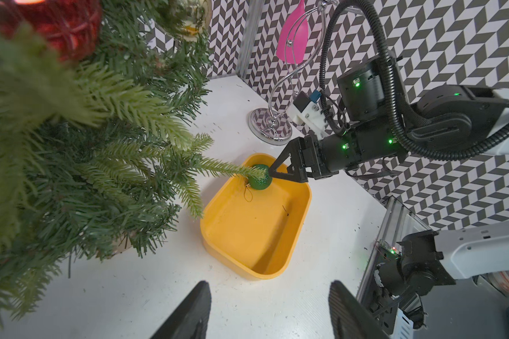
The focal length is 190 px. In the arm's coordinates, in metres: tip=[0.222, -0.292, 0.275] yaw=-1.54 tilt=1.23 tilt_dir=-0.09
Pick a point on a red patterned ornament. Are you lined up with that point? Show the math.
Red patterned ornament: at (63, 16)
Going straight down, the gripper lands at: (197, 338)
Error right in the picture ≈ -0.095 m
Error up in the picture ≈ 0.059 m
Picture right, in the arm's axes = (cos(yaw), sin(yaw)) = (cos(-1.54), sin(-1.54)) = (0.031, -1.000)
Picture up, in the arm's axes = (-sin(yaw), cos(yaw)) = (1.000, 0.031)
Move = error right × picture right + error up × picture up = -0.095 × (0.031, -1.000) + 0.059 × (1.000, 0.031) = (0.056, 0.097) m
Target = tip + move = (0.222, -0.292) + (0.056, 0.097) = (0.278, -0.195) m
Length of the move = √(0.056² + 0.097²) = 0.112 m
Lined up (within 0.02 m)? 0.112 ≥ 0.02, so no
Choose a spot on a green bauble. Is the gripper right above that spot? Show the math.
Green bauble: at (258, 183)
Going straight down, the gripper lands at: (197, 338)
Error right in the picture ≈ 0.080 m
Error up in the picture ≈ 0.260 m
Picture right, in the arm's axes = (cos(yaw), sin(yaw)) = (cos(-1.54), sin(-1.54)) = (0.031, -1.000)
Picture up, in the arm's axes = (-sin(yaw), cos(yaw)) = (1.000, 0.031)
Move = error right × picture right + error up × picture up = 0.080 × (0.031, -1.000) + 0.260 × (1.000, 0.031) = (0.262, -0.072) m
Target = tip + move = (0.222, -0.292) + (0.262, -0.072) = (0.484, -0.364) m
Length of the move = √(0.262² + (-0.072)²) = 0.272 m
Lined up (within 0.02 m)? 0.272 ≥ 0.02, so no
